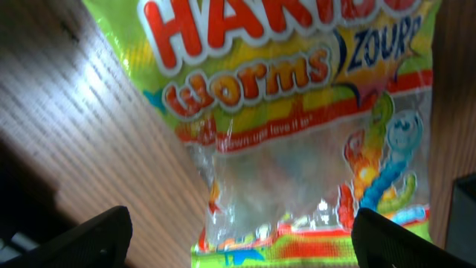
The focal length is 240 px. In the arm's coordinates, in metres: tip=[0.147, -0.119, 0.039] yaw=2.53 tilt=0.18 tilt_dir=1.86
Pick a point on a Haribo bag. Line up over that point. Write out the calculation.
Haribo bag: at (285, 82)
Where the gripper would land: (234, 196)
Error right in the picture ≈ 0.020 m
Error up in the picture ≈ 0.048 m
Picture right, in the arm's axes = (cos(yaw), sin(yaw)) = (cos(2.53), sin(2.53)) = (-0.819, 0.574)
Picture up, in the arm's axes = (-sin(yaw), cos(yaw)) = (-0.574, -0.819)
Move = error right × picture right + error up × picture up = 0.020 × (-0.819, 0.574) + 0.048 × (-0.574, -0.819) = (-0.044, -0.028) m
Target = tip + move = (0.147, -0.119) + (-0.044, -0.028) = (0.103, -0.147) m
Distance to move = √((-0.044)² + (-0.028)²) = 0.052 m
Lined up already (within 0.02 m)? 0.052 ≥ 0.02, so no
